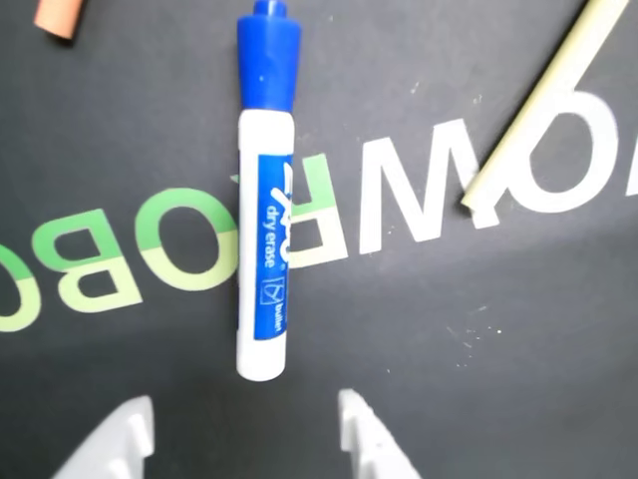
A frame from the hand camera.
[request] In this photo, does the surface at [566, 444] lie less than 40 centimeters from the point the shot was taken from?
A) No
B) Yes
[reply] B)
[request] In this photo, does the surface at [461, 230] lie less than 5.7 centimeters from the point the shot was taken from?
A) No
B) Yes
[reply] A)
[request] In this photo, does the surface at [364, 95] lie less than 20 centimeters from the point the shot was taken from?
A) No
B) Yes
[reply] B)
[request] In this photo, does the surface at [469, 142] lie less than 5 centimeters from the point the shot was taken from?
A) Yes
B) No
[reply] B)
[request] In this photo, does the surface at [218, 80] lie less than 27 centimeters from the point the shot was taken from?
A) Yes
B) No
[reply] A)
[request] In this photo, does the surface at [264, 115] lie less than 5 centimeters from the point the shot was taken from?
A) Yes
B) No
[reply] B)
